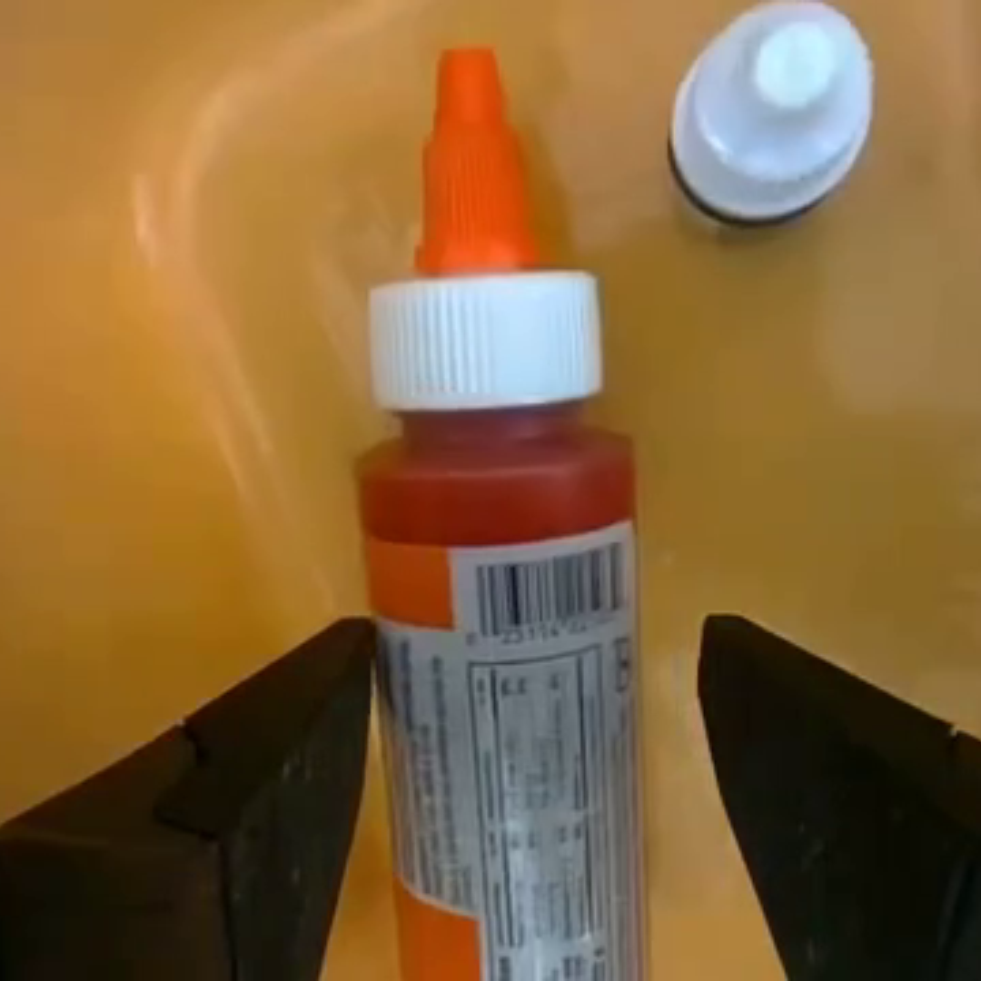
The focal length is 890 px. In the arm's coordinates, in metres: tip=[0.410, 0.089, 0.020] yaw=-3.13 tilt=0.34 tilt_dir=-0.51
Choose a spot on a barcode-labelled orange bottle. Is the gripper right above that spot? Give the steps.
Barcode-labelled orange bottle: at (494, 589)
Going straight down, the gripper lands at: (547, 654)
Error right in the image ≈ -0.004 m
Error up in the image ≈ 0.012 m
Image right, in the arm's axes = (cos(yaw), sin(yaw)) = (cos(-3.13), sin(-3.13)) = (-1.000, -0.012)
Image up, in the arm's axes = (-sin(yaw), cos(yaw)) = (0.012, -1.000)
Move = error right × image right + error up × image up = -0.004 × (-1.000, -0.012) + 0.012 × (0.012, -1.000) = (0.004, -0.012) m
New position = tip + move = (0.410, 0.089) + (0.004, -0.012) = (0.414, 0.077) m
Distance to move = √(0.004² + (-0.012)²) = 0.013 m
Lined up (within 0.02 m)? 0.013 < 0.02, so yes
